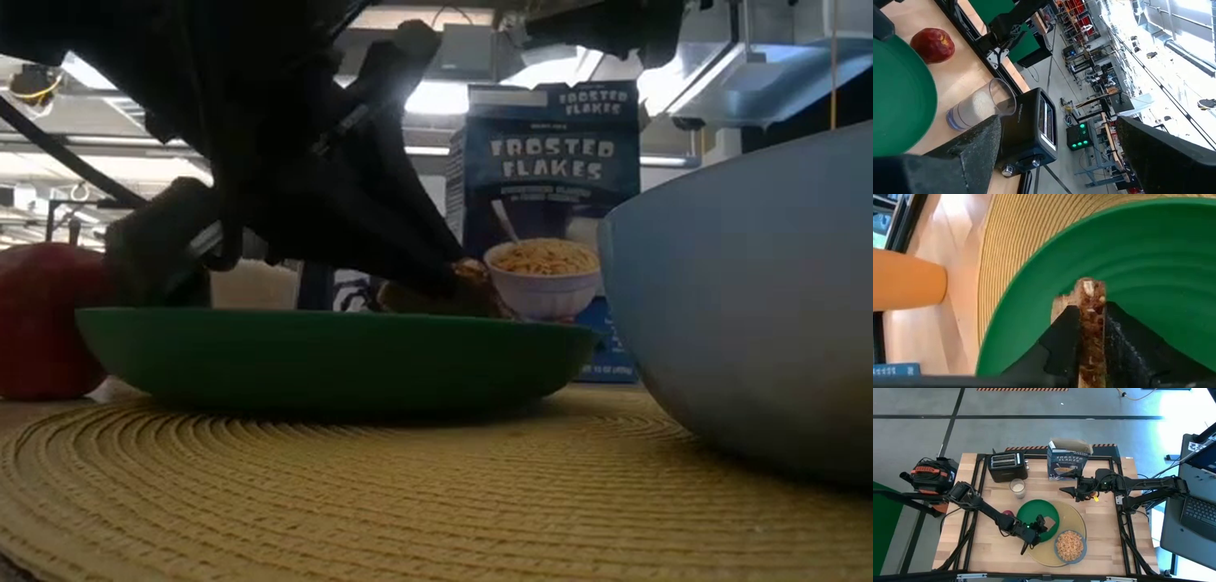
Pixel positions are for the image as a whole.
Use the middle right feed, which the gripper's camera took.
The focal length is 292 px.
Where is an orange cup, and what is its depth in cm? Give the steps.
Location: (896, 280)
Opposite edges: (893, 309), (899, 253)
Size in pixels = sqrt((899 - 893)**2 + (309 - 253)**2) = 56 px
Actual size ~ 6.7 cm
Distance = focal length * actual size / size in pixels = 292 * 6.7 / 56 = 34.9 cm
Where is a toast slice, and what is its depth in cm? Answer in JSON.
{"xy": [1090, 302], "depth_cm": 10.1}
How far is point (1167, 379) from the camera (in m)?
0.057
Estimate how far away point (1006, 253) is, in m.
0.278
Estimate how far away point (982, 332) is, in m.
0.293
